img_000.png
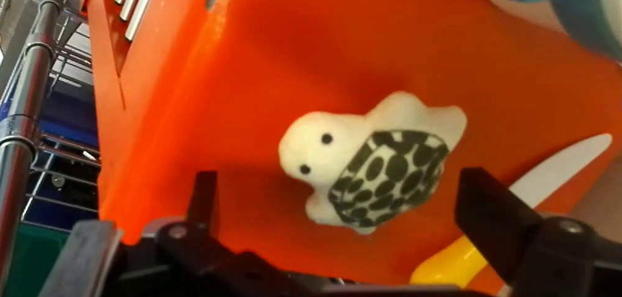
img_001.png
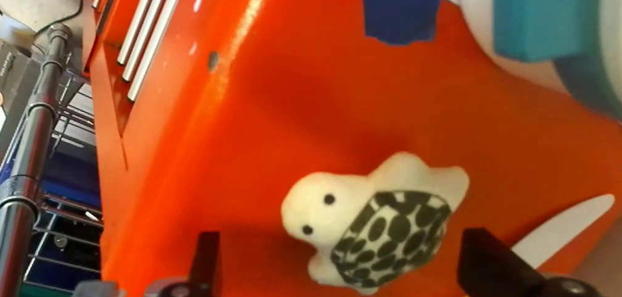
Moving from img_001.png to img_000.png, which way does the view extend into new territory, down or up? down
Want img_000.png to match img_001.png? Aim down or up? up
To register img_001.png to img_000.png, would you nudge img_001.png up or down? up
